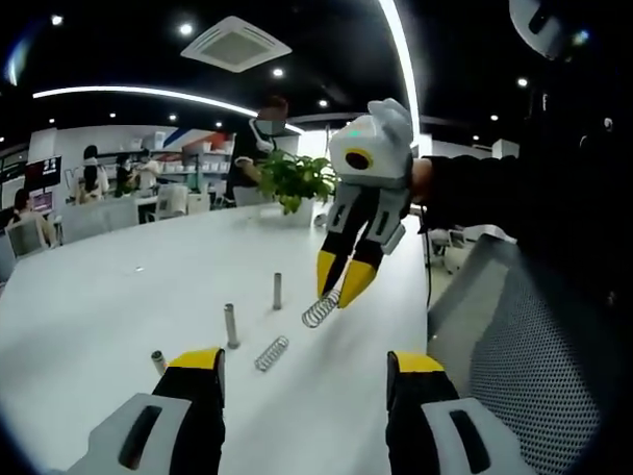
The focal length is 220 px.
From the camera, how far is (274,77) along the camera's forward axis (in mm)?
2982

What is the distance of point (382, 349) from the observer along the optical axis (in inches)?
9.72

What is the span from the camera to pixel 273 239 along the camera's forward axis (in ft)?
2.394

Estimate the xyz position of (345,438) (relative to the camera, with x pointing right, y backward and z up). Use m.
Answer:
(0.025, -0.127, -0.167)

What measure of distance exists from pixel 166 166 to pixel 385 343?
453.2 cm

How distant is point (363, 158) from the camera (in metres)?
0.188

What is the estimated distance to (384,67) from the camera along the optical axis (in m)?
2.448

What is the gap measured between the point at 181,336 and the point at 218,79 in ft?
13.313

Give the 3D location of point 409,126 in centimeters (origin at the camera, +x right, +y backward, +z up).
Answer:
(8.8, -17.8, 10.6)

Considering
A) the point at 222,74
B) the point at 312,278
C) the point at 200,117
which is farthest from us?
the point at 200,117

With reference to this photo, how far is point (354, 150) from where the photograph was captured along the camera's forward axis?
0.605 feet

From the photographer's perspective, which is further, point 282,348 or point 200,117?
point 200,117

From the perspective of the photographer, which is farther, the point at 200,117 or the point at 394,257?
the point at 200,117

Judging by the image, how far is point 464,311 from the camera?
256 millimetres

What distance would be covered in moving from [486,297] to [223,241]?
0.691m

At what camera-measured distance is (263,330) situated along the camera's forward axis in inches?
10.62

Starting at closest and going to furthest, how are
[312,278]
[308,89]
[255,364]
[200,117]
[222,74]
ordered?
[255,364], [312,278], [222,74], [308,89], [200,117]

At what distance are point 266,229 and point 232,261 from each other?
1.199 feet

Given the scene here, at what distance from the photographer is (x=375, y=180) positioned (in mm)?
214

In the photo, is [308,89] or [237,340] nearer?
[237,340]

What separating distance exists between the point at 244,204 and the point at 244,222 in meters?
0.549

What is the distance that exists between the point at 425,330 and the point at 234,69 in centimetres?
294.5

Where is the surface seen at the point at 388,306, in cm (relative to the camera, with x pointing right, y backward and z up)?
(12.5, -35.4, -11.8)
